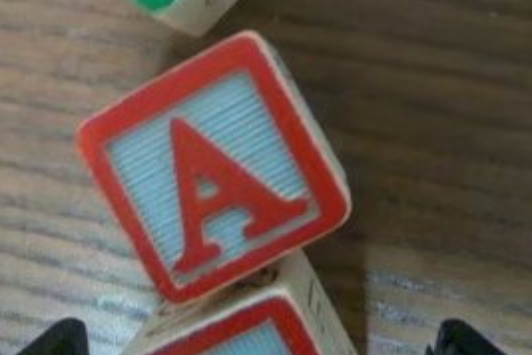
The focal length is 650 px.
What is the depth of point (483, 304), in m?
0.113
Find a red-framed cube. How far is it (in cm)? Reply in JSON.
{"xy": [212, 160], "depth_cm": 8.7}
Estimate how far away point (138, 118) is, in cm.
8.8
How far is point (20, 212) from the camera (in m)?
0.122
